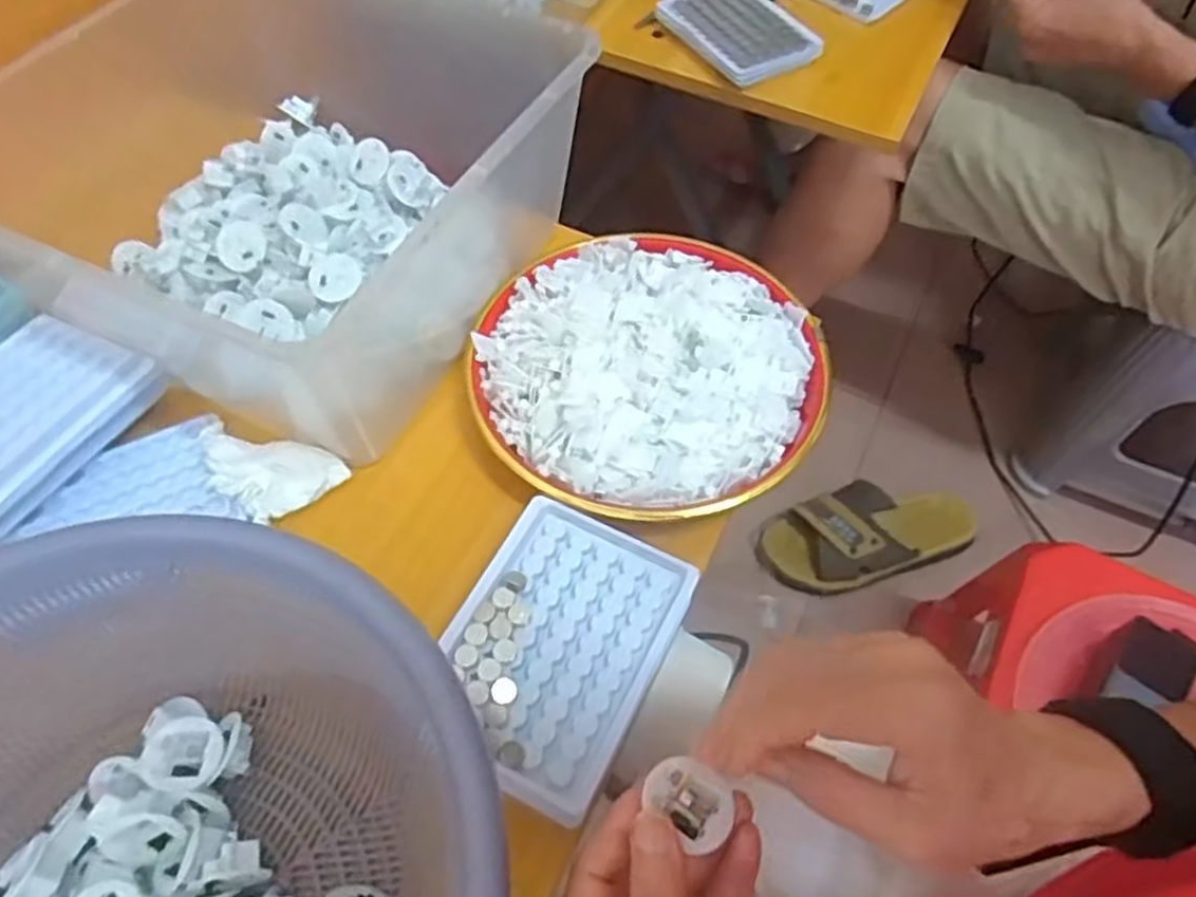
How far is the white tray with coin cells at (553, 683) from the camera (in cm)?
39.8
